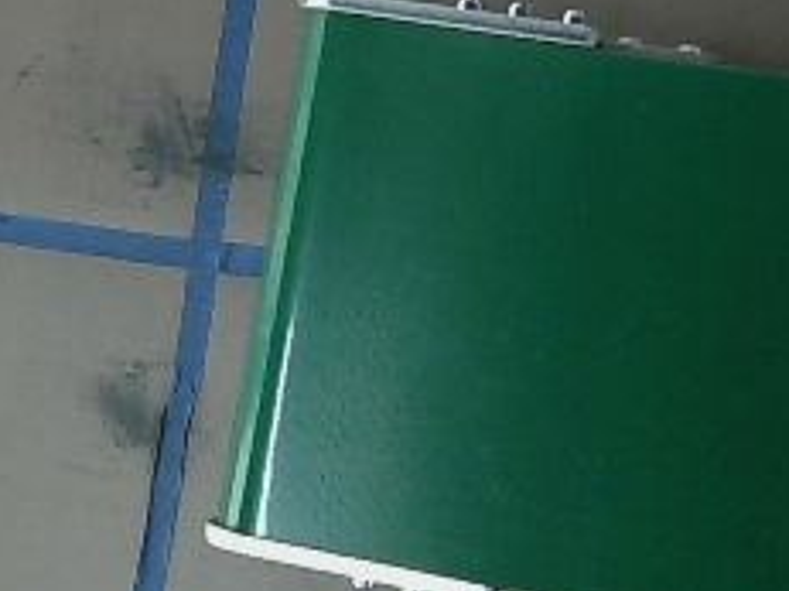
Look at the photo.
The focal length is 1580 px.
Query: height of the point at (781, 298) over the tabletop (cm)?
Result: around 7.0cm
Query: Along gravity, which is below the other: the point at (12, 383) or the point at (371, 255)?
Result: the point at (12, 383)
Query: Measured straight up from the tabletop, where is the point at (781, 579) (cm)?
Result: around 7.1cm
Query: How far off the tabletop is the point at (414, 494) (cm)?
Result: around 7.2cm
